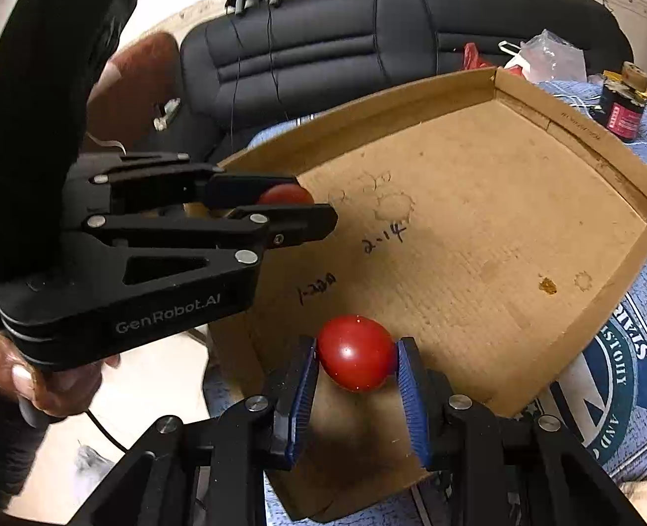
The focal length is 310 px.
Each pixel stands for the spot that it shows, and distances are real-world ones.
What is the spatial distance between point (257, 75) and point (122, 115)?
55.8 centimetres

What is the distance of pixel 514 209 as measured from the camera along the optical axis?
0.541ft

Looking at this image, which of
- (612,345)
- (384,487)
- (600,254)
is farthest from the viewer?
(600,254)

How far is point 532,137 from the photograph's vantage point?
7.89 inches

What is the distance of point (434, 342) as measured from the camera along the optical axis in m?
0.135

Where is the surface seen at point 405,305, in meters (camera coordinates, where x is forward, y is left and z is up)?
(0.148, -0.041, -0.021)

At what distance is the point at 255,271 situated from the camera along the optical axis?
0.297 ft

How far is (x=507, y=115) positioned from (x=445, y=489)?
0.294 meters

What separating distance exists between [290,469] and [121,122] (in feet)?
4.280

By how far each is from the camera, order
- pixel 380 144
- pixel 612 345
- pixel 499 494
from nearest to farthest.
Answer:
pixel 499 494 → pixel 612 345 → pixel 380 144

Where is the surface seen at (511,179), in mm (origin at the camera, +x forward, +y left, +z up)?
(179, -130, 60)

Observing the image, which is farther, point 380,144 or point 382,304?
point 380,144

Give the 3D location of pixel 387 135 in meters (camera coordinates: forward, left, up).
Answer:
(0.229, -0.050, 0.104)

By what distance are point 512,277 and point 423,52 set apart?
96.8 cm

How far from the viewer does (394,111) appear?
0.218 meters

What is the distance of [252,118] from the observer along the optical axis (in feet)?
3.423

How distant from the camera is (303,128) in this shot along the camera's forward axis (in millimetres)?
201

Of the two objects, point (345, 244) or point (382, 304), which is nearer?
point (382, 304)

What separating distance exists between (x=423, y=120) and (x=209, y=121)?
109.6 centimetres

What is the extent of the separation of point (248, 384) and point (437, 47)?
106.3 centimetres

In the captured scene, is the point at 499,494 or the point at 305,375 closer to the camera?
the point at 499,494

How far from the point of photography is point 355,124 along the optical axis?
21.3 cm

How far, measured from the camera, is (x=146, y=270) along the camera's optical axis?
0.075 meters
